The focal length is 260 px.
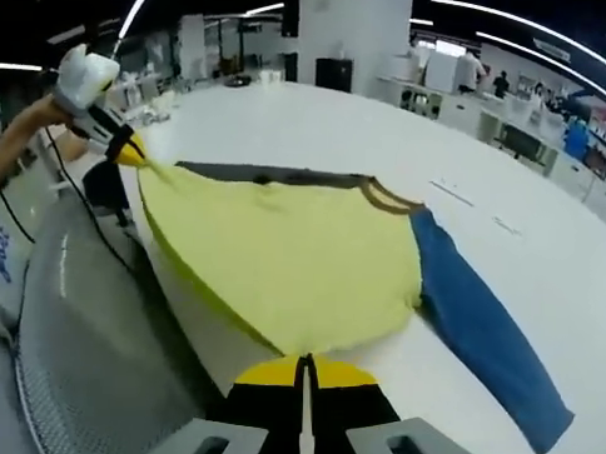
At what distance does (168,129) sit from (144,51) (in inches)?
218.20

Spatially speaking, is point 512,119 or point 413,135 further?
point 512,119

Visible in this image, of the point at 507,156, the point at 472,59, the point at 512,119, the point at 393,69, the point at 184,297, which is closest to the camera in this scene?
the point at 184,297

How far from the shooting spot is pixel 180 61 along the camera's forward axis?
4.616 meters

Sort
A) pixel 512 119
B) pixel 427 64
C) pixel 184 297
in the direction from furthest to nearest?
1. pixel 427 64
2. pixel 512 119
3. pixel 184 297

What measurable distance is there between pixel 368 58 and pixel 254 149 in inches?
104.45

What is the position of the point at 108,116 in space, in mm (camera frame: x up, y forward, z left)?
(156, 269, 268)

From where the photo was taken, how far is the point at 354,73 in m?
2.597

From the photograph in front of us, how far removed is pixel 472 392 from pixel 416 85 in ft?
8.651

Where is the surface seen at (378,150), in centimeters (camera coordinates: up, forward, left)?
(20.9, 67.7, -20.3)

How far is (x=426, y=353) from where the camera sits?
0.249 meters

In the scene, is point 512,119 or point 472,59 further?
point 472,59

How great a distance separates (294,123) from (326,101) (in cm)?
38.9

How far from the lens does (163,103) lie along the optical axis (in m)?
1.036

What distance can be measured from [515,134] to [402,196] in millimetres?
2984

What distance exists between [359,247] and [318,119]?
65.0 centimetres

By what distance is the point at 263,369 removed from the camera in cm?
9.3

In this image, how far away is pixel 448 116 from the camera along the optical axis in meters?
2.021

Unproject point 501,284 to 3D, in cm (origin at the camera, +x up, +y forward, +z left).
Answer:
(-8.5, 32.1, -30.9)

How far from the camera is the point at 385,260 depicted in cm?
35.5

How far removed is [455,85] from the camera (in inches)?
77.36

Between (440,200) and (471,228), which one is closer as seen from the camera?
(471,228)

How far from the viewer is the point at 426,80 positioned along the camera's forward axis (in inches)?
80.98
